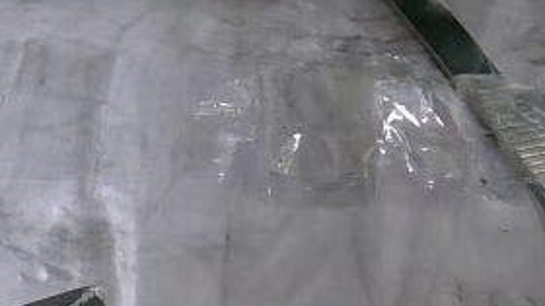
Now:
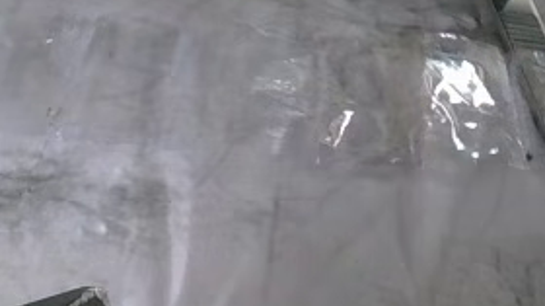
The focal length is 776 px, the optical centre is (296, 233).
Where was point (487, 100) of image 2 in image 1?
[437, 122]
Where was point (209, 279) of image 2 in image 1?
out of view
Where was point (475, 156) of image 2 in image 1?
[430, 183]
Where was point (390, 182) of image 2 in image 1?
[345, 208]
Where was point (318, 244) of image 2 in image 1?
[274, 279]
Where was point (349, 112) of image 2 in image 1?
[298, 135]
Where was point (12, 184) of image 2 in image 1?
out of view
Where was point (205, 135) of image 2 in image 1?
[148, 165]
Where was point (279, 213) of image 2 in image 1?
[231, 247]
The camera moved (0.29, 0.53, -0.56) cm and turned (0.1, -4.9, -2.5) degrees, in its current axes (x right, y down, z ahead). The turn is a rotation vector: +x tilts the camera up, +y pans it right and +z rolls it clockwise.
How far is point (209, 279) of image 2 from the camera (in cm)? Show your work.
Same point in image 1: out of view, so can't triangulate
Depth by eye ≈ 11.7 cm
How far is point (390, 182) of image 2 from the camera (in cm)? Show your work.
Same point in image 1: (345, 208)
Lens distortion: small
With the camera's turn undone = (345, 208) rotated by (-0.1, 4.9, 2.5) degrees = (413, 213)
Disparity in y = 213 - 182 = 31 px
Pixels from centre = 213 - 233 = -20 px
Depth = (focal length · move down - pixels from centre · move ahead) / disparity = (776 · 0.53 - (-20) · (-0.56)) / 31 = (411.28 - 11.2) / 31 = 400.08 / 31 = 12.9 cm
